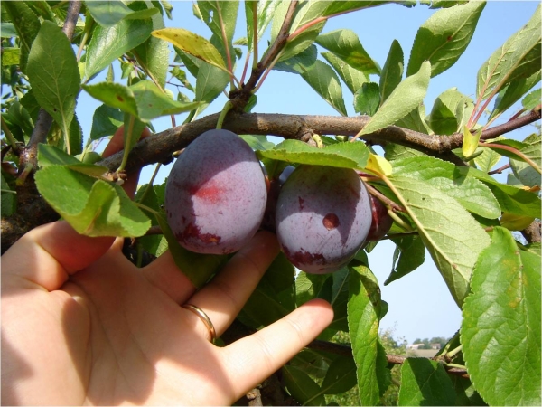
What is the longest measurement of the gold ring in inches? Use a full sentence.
Measured end to end, the gold ring is approximately 0.8 inches.
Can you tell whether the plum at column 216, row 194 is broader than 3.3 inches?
Nope
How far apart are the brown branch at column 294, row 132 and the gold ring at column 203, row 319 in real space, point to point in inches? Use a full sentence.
As the crow flies, the brown branch at column 294, row 132 to the gold ring at column 203, row 319 is 4.1 inches.
